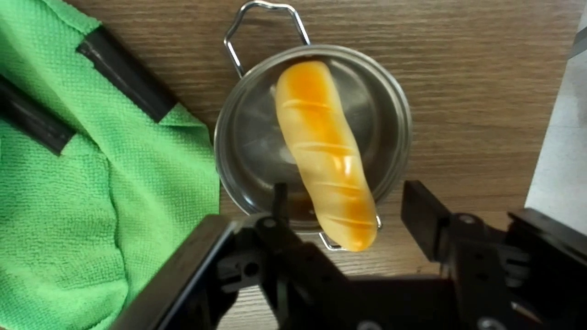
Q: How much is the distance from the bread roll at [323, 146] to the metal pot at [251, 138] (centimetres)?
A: Just about 4.9 cm.
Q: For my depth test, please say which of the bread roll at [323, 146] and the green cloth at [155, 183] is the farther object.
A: The green cloth is further.
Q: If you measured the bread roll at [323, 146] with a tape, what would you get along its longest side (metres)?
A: Best guess, 0.097 m.
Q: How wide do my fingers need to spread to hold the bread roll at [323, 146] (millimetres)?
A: roughly 32 mm
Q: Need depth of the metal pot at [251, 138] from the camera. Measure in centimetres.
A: It's 19.1 cm away.
